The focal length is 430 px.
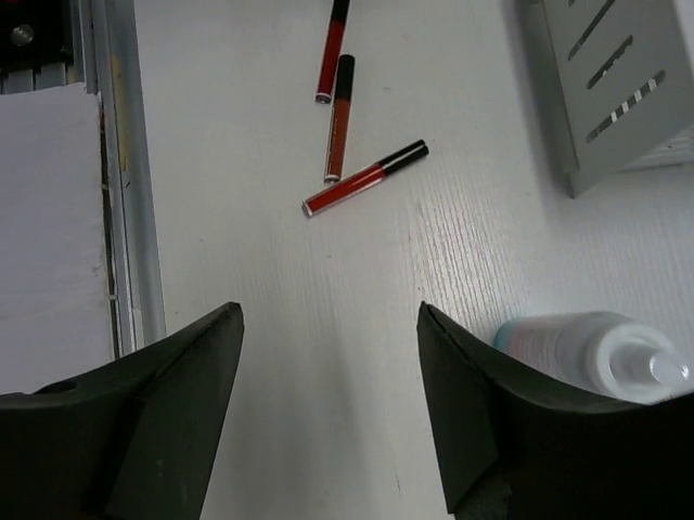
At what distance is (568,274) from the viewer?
1.023 feet

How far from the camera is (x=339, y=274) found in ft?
1.063

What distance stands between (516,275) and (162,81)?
33.2 cm

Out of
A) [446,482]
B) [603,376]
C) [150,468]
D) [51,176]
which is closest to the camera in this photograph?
[150,468]

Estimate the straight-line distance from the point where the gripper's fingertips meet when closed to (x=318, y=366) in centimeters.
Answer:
17.6

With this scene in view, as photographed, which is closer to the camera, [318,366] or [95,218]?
[318,366]

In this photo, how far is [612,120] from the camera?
258 millimetres

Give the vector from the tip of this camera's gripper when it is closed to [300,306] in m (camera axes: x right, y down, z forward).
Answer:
(-0.029, 0.013, 0.173)

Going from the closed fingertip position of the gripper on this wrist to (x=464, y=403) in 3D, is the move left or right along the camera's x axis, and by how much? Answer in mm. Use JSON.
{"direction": "right", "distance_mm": 32}

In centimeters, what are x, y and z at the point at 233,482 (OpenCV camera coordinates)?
(-8.3, 15.8, 30.7)

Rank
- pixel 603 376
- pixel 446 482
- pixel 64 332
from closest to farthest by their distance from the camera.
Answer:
pixel 446 482, pixel 603 376, pixel 64 332

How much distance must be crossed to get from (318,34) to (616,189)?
26.9 cm

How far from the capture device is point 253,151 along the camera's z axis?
34.5cm

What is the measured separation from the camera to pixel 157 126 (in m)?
0.355

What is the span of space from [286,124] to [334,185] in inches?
2.71

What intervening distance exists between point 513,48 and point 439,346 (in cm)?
31.9

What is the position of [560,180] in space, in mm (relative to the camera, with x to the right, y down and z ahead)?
(163, -66, 323)

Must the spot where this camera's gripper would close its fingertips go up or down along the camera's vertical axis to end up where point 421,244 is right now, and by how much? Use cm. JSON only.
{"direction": "up", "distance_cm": 3.3}

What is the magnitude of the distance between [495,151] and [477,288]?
0.109 m

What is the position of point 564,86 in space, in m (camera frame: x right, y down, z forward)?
(0.160, -0.133, 0.309)

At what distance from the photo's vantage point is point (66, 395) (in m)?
0.069

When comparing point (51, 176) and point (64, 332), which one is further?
point (51, 176)

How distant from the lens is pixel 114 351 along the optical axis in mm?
324

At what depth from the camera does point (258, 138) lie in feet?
1.135

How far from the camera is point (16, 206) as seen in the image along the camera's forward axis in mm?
347

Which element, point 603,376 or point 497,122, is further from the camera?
point 497,122
